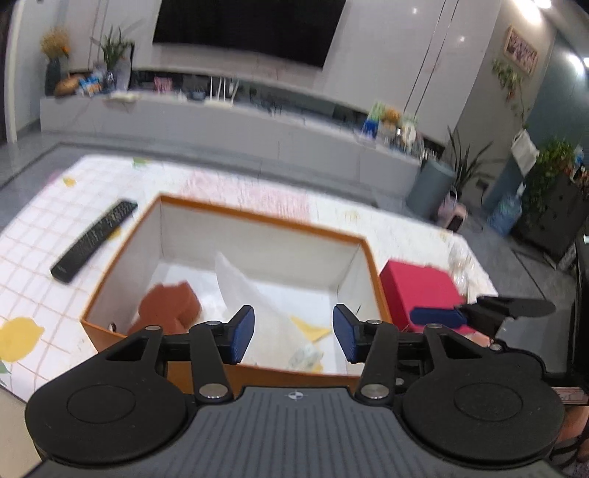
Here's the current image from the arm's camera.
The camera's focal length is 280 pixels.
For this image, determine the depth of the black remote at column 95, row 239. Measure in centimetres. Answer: 35.6cm
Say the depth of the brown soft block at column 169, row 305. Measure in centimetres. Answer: 28.0cm
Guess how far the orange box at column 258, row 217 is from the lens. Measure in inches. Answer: 13.9in
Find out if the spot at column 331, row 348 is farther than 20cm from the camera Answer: Yes
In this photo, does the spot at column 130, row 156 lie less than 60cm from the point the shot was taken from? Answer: No
